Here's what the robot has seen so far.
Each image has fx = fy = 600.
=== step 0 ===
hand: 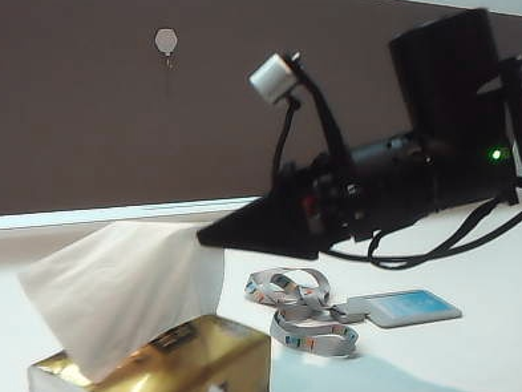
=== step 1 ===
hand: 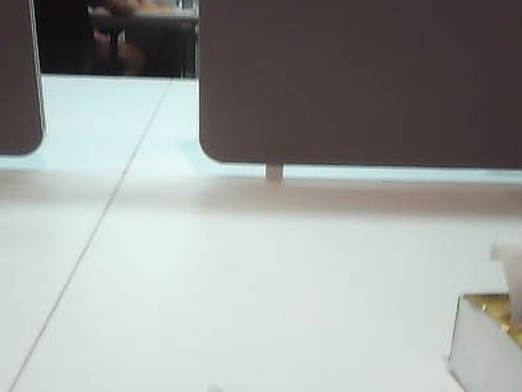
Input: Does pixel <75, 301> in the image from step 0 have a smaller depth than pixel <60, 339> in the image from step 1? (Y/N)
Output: Y
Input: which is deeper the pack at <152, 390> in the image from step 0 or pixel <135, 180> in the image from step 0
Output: Pixel <135, 180> in the image from step 0
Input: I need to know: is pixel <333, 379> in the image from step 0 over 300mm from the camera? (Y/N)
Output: Y
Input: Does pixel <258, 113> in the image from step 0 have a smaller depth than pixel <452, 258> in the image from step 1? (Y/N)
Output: N
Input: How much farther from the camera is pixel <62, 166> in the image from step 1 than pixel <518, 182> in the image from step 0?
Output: 454mm
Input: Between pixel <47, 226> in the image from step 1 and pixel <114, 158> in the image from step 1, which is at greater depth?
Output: Pixel <114, 158> in the image from step 1
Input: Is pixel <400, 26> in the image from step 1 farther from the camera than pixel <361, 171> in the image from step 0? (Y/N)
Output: Y
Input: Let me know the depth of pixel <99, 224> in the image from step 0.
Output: 826mm
